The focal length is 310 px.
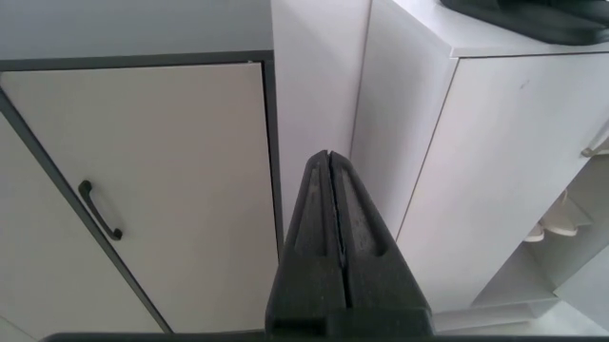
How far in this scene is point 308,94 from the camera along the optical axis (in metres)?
0.558

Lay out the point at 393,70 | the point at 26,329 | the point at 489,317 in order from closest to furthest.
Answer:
the point at 393,70 < the point at 26,329 < the point at 489,317

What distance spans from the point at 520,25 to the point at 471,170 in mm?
167

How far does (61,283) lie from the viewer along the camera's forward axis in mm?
481

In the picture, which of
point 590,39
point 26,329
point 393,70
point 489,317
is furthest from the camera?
point 489,317

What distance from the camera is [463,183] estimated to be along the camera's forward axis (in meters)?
0.408

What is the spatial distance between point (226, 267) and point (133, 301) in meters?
0.201

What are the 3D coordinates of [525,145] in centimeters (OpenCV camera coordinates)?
(26.7, -3.6, 37.1)

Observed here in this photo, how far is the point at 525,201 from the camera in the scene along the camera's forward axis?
0.455 m

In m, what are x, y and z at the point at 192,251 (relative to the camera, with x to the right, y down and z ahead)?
(-0.158, 0.107, 0.437)

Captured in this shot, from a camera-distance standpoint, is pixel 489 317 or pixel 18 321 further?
pixel 489 317

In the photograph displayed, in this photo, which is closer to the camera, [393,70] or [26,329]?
[393,70]

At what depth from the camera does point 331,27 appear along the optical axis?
48.1 centimetres

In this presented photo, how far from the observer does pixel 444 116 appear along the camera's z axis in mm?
325

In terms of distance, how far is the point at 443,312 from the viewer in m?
0.798

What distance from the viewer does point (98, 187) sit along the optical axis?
34.8 centimetres

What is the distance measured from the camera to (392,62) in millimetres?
403

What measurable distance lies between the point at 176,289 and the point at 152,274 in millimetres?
57

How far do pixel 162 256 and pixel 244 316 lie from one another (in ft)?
0.852

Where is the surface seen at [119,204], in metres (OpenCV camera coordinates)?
(-0.218, 0.034, 0.363)

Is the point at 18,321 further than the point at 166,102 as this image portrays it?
Yes

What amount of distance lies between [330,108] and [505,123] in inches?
12.05

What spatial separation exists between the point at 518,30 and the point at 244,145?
0.301 metres
